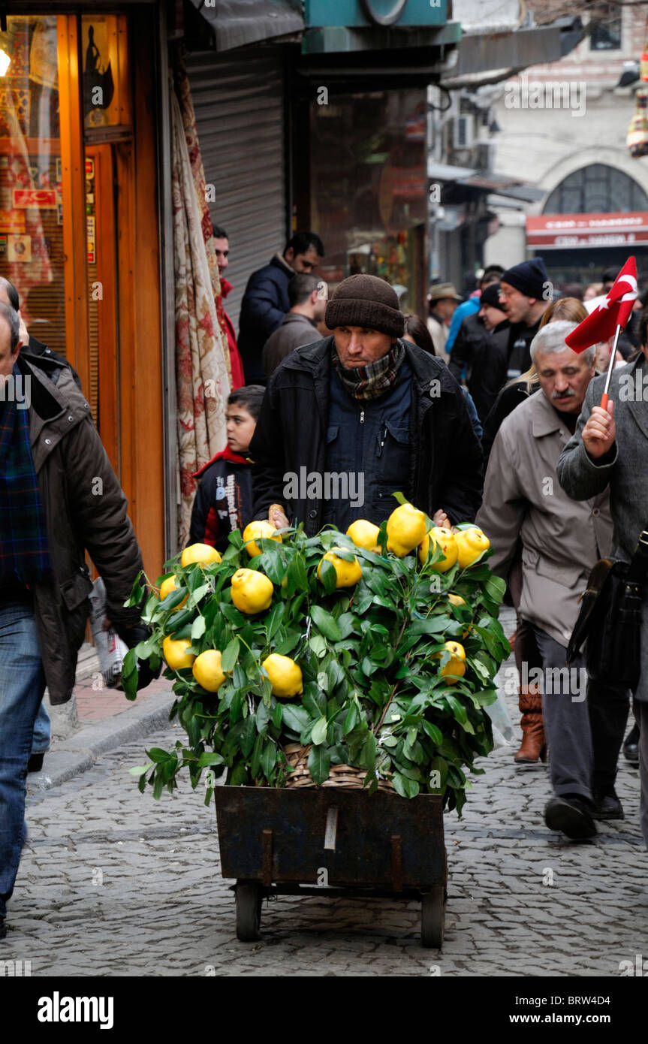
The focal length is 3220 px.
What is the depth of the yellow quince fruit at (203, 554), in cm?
939.1
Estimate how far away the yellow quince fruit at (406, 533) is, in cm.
912.5
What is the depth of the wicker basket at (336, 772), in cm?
894.5
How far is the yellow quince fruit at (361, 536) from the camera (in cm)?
923.4
